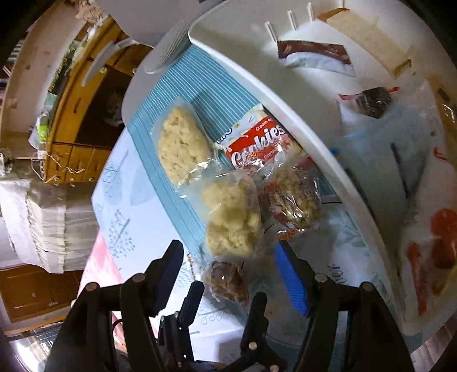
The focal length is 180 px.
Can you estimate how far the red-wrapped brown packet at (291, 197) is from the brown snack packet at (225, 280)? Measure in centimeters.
9.9 centimeters

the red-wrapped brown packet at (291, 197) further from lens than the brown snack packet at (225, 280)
nope

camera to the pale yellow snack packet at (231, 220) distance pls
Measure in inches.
5.8 inches

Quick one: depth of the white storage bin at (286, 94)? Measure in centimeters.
14.9 centimeters

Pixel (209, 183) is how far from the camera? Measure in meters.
0.156 meters

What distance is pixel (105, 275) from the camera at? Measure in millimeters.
591 millimeters

